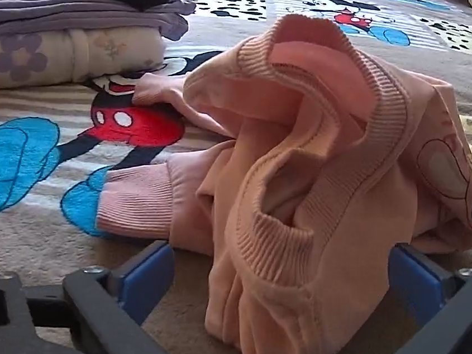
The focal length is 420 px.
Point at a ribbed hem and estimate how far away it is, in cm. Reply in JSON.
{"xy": [137, 197], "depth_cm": 22.6}
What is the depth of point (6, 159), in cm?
26.4
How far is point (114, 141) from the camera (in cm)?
30.5
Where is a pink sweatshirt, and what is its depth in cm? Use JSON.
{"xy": [345, 159], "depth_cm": 17.5}
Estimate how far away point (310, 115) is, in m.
0.172
